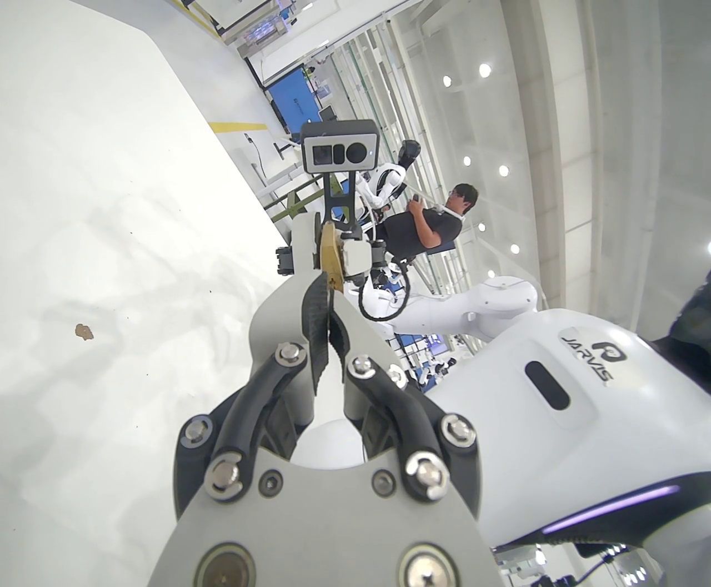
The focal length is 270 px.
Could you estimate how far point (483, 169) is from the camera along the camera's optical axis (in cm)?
472.6

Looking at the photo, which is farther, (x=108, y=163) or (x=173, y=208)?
(x=173, y=208)

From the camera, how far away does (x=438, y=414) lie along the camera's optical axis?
7.9 cm

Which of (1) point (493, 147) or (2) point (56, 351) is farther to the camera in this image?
(1) point (493, 147)

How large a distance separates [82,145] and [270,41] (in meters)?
6.114

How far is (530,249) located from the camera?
457.2cm

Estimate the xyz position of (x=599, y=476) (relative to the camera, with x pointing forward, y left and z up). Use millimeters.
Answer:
(242, -266, -182)

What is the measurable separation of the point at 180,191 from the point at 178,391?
0.975ft

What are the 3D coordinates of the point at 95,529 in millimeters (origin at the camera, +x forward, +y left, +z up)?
(145, 150, -145)

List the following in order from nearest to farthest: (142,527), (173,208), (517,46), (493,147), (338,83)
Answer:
(142,527)
(173,208)
(517,46)
(493,147)
(338,83)

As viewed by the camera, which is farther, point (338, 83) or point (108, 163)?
point (338, 83)

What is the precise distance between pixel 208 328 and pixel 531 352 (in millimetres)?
424

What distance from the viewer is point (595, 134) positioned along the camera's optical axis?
303.4 cm

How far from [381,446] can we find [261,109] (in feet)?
18.506

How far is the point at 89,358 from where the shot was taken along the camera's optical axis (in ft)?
0.626

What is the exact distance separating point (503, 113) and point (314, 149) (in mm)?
5130

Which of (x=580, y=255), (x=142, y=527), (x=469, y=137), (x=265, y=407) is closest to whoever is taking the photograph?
(x=265, y=407)

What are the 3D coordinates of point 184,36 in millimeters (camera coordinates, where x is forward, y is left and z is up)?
(2593, 1627, 2770)

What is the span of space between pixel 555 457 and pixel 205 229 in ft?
1.777

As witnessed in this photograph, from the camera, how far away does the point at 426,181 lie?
5.691 metres

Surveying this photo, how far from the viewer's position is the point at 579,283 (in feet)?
13.440

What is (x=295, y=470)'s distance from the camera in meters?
0.061

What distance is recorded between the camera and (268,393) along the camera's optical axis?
0.262ft
